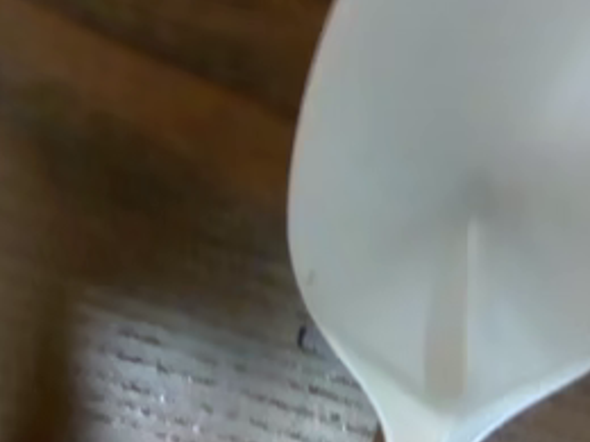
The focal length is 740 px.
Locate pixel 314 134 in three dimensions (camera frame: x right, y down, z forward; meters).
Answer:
(0.002, -0.008, 0.072)

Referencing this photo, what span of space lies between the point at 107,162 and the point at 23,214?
0.037 feet

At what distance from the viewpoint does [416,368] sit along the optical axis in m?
0.081

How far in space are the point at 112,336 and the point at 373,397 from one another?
0.100 ft

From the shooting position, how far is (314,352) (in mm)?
84

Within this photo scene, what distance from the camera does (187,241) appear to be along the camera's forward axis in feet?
0.257

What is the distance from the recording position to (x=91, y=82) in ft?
0.234

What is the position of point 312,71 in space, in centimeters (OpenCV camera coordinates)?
(0.2, -1.4, 7.0)

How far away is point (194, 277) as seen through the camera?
8.0 cm

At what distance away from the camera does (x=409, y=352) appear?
0.081 m

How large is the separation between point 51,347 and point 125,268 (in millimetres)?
15

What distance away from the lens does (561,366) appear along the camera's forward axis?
0.261 feet

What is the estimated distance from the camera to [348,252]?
0.077 m

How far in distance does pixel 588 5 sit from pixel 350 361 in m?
0.043

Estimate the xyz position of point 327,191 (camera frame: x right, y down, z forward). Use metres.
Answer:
(0.003, -0.003, 0.075)

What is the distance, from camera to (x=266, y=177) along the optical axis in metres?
0.075

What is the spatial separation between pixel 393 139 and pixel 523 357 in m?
0.029
